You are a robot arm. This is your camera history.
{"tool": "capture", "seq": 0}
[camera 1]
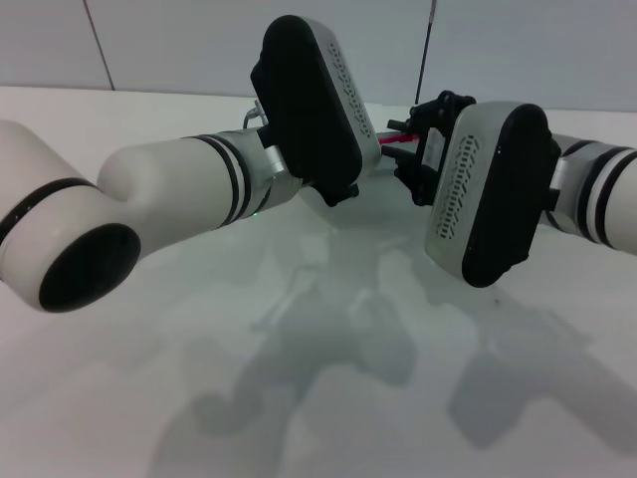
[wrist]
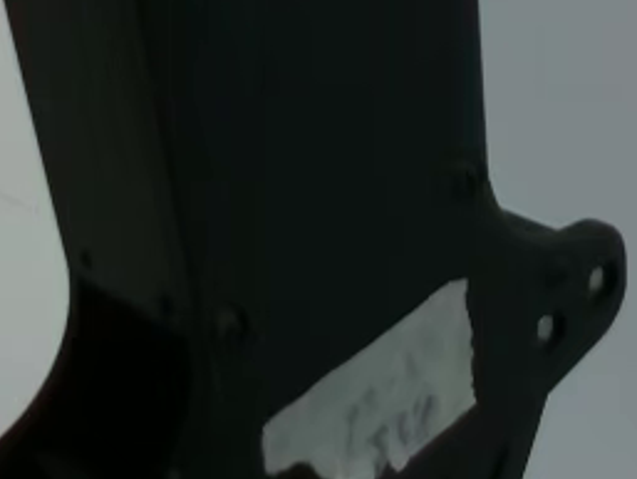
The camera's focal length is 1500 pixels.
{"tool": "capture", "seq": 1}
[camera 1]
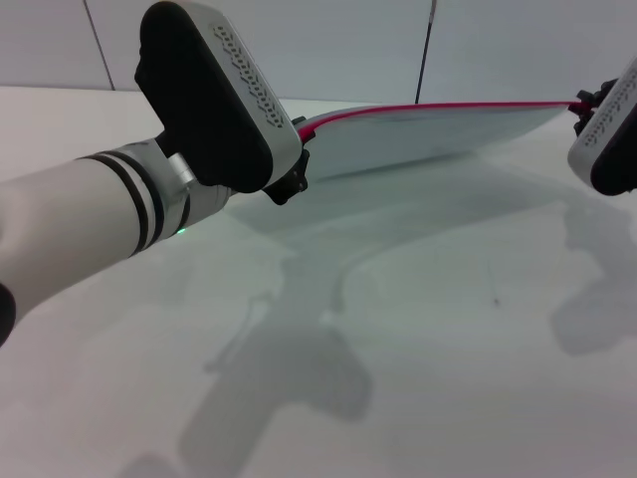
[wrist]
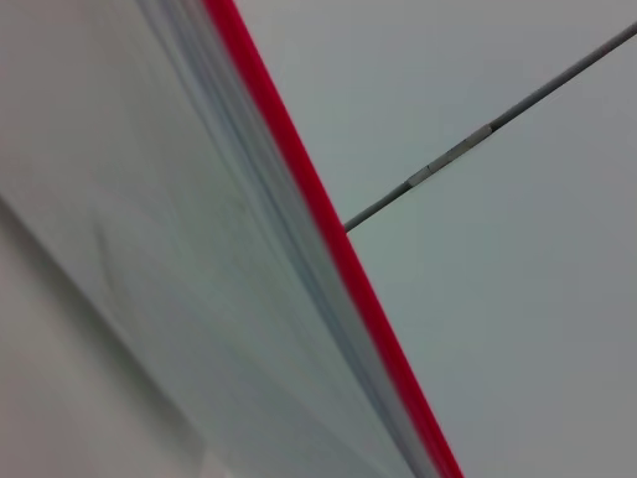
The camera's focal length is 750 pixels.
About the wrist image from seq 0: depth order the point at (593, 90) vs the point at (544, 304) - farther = the point at (593, 90)
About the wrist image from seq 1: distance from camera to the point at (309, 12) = 345 mm
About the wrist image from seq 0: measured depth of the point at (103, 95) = 143 mm
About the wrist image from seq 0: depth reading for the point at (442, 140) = 166 mm
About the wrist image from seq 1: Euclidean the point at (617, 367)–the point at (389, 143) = 135 mm
